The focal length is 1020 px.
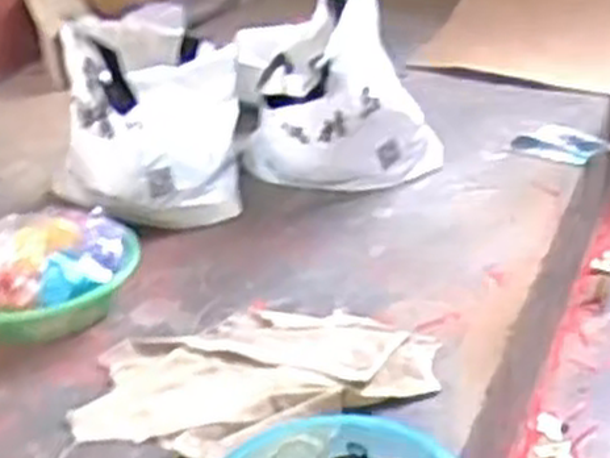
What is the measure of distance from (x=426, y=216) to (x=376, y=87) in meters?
0.200

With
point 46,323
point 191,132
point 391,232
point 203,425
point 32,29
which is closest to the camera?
point 203,425

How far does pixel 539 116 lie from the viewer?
1766 millimetres

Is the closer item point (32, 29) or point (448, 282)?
point (448, 282)

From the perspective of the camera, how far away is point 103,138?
1.412 metres

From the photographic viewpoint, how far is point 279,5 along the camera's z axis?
2.663 metres

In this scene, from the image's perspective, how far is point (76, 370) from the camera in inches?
46.19

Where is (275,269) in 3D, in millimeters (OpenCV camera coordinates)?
(-38, 52, 1333)

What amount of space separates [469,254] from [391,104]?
27.8 cm

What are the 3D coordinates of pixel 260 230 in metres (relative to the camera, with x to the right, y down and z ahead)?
(-0.061, 0.003, 1.428)

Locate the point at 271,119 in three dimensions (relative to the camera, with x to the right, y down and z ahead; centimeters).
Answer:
(-4.6, -15.2, 141.4)

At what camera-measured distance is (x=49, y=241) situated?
4.069ft

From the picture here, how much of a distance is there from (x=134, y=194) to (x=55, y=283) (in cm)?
26.9

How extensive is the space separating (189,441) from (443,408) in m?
0.262

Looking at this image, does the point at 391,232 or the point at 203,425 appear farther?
the point at 391,232

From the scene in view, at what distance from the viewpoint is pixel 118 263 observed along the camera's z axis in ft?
4.102

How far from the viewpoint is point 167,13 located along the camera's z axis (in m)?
2.213

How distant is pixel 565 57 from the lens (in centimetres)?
213.7

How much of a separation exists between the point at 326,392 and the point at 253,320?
19.2cm

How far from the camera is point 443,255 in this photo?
134.3 cm

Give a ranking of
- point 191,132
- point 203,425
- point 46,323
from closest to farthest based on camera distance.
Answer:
1. point 203,425
2. point 46,323
3. point 191,132

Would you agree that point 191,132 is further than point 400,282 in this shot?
Yes

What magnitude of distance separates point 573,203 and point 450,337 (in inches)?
15.48
